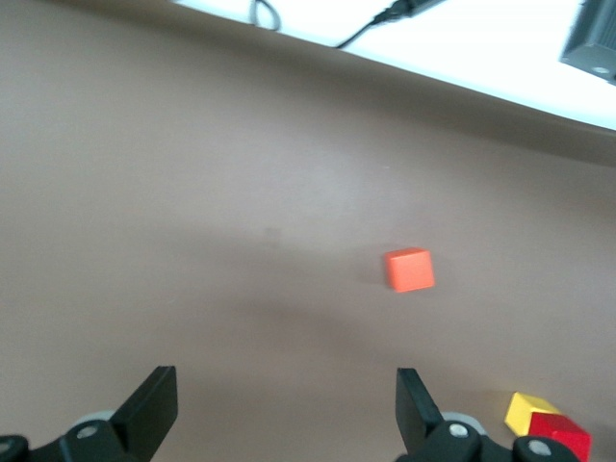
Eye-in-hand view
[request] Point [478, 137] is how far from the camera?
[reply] Approximately 0.537 m
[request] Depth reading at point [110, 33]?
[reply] Approximately 0.524 m
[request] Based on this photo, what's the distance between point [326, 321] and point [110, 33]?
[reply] Approximately 0.517 m
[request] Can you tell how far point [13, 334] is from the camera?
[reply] Approximately 0.549 m
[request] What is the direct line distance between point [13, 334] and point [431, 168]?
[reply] Approximately 0.662 m
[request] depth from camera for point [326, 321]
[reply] Approximately 0.551 m
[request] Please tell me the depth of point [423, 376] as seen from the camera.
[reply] Approximately 0.556 m
